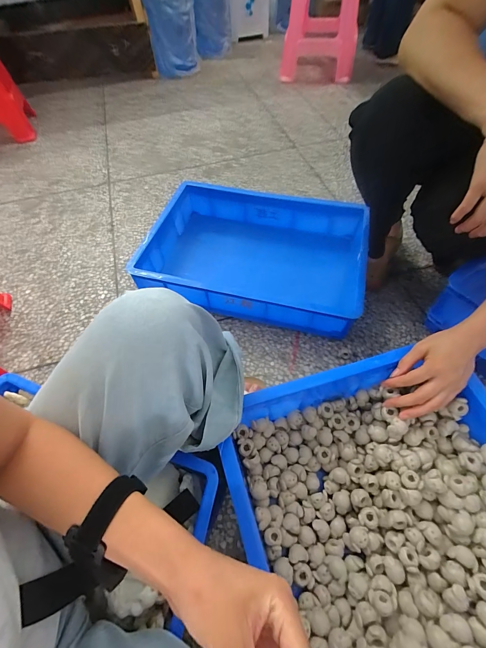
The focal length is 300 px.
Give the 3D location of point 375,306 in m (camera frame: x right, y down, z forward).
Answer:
(0.351, -0.047, 0.783)

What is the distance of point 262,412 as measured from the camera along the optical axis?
1.666 feet

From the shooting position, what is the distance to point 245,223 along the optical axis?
3.193 feet

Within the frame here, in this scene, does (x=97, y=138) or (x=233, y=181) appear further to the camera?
(x=97, y=138)

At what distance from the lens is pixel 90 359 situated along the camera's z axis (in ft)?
0.95

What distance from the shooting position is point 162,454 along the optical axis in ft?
1.14

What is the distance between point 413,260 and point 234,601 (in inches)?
37.48

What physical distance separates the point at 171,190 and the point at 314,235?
0.59 meters

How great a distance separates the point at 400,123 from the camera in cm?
53.7

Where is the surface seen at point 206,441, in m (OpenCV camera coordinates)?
(-0.048, 0.157, 0.396)

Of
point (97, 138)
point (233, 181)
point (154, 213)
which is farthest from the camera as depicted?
point (97, 138)

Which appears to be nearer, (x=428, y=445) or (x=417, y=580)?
(x=417, y=580)

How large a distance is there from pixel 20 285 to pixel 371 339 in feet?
3.36

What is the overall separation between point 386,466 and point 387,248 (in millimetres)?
610

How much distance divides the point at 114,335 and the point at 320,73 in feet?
6.51

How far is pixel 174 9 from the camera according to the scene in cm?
154.2

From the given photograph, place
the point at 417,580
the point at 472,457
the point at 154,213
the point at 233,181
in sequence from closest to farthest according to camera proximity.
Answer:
1. the point at 417,580
2. the point at 472,457
3. the point at 154,213
4. the point at 233,181

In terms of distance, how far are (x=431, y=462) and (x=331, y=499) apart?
161mm

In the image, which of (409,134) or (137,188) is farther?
(137,188)

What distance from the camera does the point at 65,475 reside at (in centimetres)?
25.7

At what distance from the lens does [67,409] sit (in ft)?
0.97

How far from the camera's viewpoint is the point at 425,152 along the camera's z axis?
58.7cm

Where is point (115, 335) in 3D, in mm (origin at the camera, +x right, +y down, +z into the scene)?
(-123, 11, 285)
